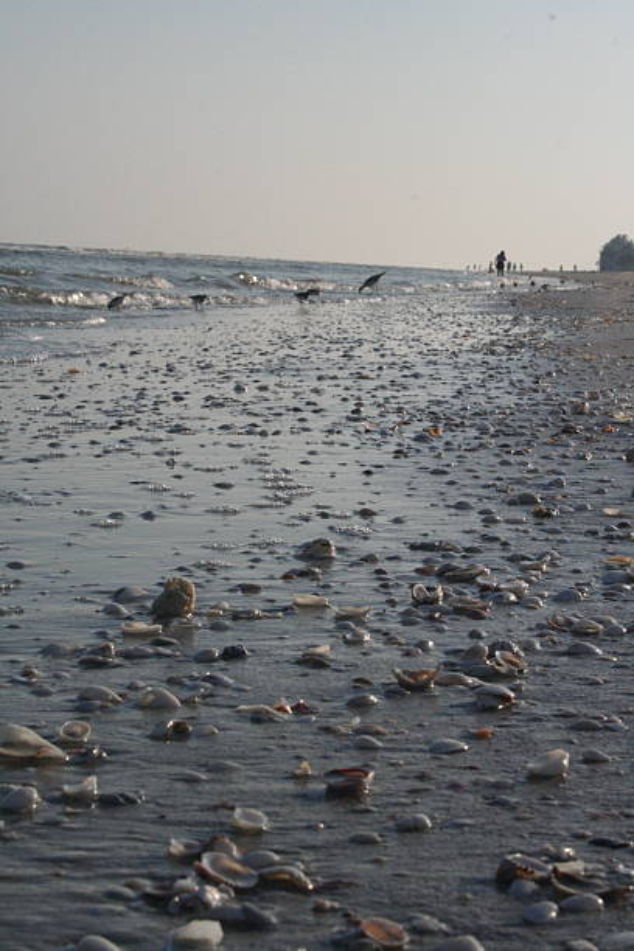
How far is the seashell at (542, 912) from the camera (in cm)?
292.0
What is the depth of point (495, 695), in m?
4.506
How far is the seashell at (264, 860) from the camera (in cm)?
317.6
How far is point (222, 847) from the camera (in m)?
3.221
